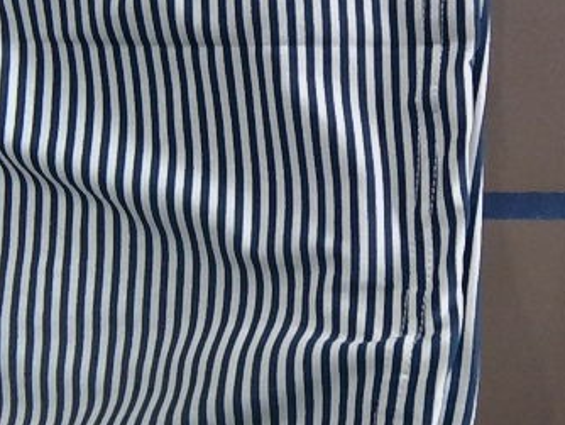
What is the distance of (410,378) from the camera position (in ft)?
0.88

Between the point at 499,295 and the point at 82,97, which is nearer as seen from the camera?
the point at 499,295

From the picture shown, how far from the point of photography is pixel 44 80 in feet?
0.98

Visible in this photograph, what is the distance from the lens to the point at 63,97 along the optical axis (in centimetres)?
29.9

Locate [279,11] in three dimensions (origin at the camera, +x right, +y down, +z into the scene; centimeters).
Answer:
(-0.1, -7.2, 27.8)

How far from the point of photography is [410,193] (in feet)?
0.90

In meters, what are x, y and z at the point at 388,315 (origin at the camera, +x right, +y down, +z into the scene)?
(0.037, 0.036, 0.273)

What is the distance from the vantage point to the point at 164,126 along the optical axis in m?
0.29

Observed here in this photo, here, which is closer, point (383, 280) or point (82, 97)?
point (383, 280)

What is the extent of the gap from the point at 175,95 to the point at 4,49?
0.07m

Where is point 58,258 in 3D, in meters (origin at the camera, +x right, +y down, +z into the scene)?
(-0.084, 0.017, 0.300)

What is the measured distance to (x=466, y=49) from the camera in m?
0.27

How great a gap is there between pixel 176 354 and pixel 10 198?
88 mm

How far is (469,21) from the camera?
0.27 metres

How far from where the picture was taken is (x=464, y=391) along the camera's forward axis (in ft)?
0.88

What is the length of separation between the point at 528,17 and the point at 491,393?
135 millimetres

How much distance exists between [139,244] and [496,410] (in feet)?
0.47

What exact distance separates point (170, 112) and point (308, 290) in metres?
0.08

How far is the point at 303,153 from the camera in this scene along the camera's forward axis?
280mm
